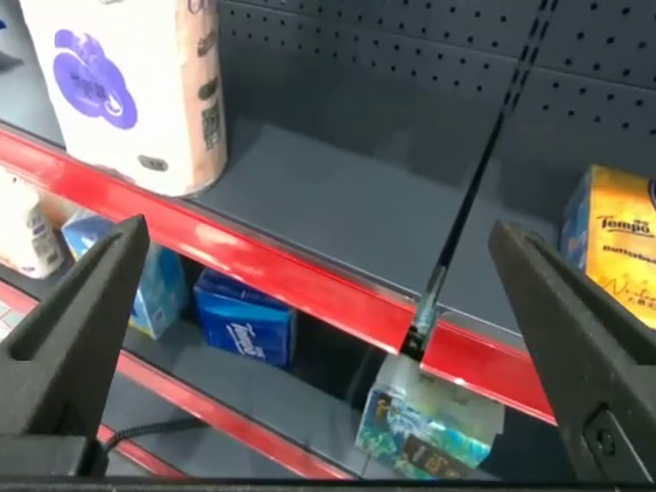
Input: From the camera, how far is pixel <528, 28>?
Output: 17.9in from the camera.
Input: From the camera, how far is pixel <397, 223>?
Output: 14.8in from the camera.
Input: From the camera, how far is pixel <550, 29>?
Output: 17.7in from the camera.
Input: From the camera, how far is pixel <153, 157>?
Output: 13.5in from the camera.
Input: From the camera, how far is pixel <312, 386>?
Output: 28.2in from the camera.
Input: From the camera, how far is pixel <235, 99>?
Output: 19.4in from the camera.
